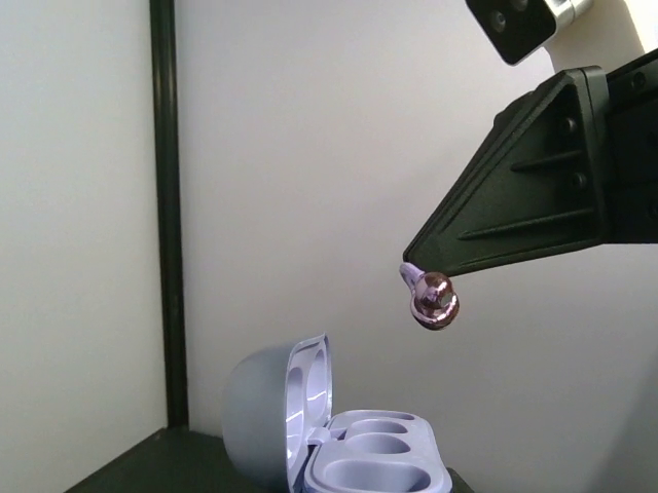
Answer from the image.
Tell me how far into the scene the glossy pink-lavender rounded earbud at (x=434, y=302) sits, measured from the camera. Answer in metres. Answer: 0.154 m
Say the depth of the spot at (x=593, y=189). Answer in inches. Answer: 6.0 in
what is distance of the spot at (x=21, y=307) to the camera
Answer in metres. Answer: 0.619 m
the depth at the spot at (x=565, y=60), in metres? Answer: 0.195 m
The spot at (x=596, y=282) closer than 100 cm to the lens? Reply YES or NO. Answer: YES
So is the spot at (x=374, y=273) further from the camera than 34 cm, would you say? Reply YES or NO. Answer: YES
